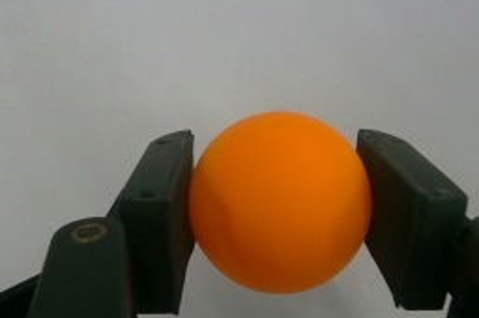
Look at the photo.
Before I do anything, I need to know how wide the orange ball is.
[a] 3.4 in
[b] 1.6 in
-> [b]
What's the camera depth reading for the orange ball?
[a] 1.7 in
[b] 3.3 in
-> [b]
